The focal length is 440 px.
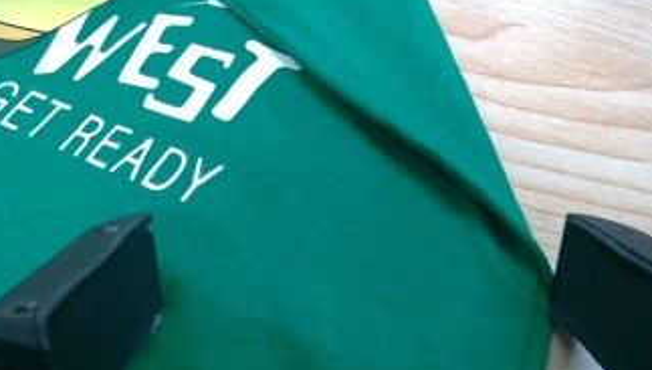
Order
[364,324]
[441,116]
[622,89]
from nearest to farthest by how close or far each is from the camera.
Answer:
[364,324], [441,116], [622,89]

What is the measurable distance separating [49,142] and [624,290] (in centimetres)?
12.5

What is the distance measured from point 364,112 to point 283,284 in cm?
4.7

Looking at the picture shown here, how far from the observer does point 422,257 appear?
9.3 centimetres

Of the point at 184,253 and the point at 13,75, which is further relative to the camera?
the point at 13,75

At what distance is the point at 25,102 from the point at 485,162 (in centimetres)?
11.8

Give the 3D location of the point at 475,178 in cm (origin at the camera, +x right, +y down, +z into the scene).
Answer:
(3.3, -0.1, 9.9)

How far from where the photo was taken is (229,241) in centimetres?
9.4

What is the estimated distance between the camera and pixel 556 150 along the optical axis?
121 millimetres

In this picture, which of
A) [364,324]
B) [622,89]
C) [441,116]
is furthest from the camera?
[622,89]

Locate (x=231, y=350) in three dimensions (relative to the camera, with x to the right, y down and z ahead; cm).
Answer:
(-1.8, 3.2, 8.2)

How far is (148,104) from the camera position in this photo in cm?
11.3

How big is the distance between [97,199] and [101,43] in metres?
0.054

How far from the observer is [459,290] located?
8.9 centimetres

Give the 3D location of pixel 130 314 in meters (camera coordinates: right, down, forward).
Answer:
(-0.034, 0.022, 0.074)

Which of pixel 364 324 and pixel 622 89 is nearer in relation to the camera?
pixel 364 324

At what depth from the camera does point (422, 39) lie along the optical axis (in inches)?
4.92

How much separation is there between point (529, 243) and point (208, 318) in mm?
68

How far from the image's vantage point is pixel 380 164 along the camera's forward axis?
104 mm

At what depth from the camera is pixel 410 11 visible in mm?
132

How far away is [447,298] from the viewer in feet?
0.289

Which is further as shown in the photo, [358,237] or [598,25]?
[598,25]

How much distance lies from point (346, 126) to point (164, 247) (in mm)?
51
